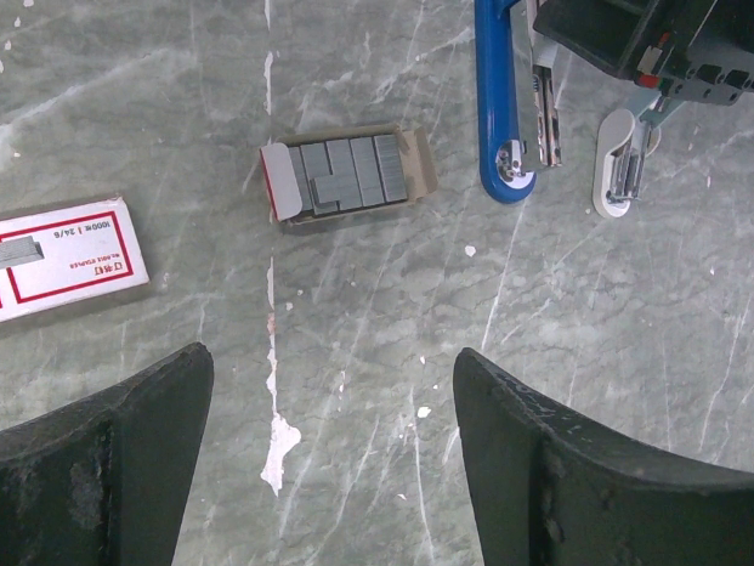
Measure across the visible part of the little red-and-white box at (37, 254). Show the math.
Real size ≈ 3.6 cm
Edge pixels: (27, 217), (51, 307)
Size in the image = √((51 − 27)² + (307 − 217)²) = 93 px
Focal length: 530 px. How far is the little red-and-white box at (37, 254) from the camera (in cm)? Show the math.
Depth = focal length × real size ÷ size in the image = 530 × 3.6 ÷ 93 = 20.5 cm
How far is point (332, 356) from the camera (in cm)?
26.7
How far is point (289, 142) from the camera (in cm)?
25.1
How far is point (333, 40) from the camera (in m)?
0.267
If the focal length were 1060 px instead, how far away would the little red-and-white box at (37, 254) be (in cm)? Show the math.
Depth = focal length × real size ÷ size in the image = 1060 × 3.6 ÷ 93 = 41.0 cm
